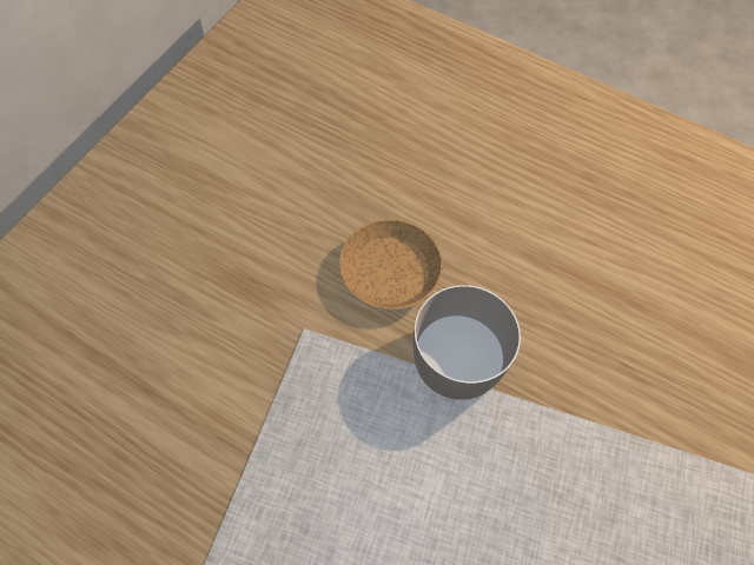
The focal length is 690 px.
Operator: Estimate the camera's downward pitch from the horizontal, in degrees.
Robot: 63
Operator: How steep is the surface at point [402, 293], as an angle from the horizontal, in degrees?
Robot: 1
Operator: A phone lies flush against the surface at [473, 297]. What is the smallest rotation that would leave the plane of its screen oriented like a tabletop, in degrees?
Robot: 88
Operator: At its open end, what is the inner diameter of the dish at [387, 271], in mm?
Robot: 84
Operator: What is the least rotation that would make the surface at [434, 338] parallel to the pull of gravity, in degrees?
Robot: 90
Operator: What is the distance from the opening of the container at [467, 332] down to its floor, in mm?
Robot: 48
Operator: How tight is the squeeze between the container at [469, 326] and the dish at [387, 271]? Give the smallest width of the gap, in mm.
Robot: 14
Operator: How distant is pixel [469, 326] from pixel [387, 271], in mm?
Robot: 86
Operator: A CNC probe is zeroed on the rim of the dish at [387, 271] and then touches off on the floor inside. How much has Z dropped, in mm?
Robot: 13
